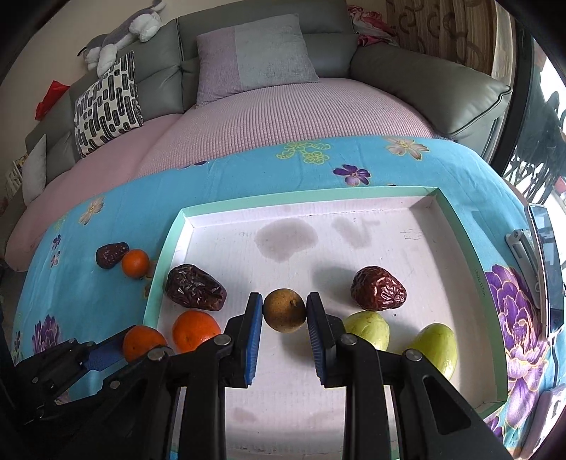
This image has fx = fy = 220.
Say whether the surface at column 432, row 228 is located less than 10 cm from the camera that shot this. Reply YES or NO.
NO
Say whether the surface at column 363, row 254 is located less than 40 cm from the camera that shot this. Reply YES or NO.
YES
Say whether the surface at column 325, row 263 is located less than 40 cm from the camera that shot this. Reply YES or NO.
YES
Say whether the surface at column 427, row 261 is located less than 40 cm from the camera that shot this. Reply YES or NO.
YES
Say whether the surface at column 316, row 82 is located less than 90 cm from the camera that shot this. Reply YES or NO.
YES
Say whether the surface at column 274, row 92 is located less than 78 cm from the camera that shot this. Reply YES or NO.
YES
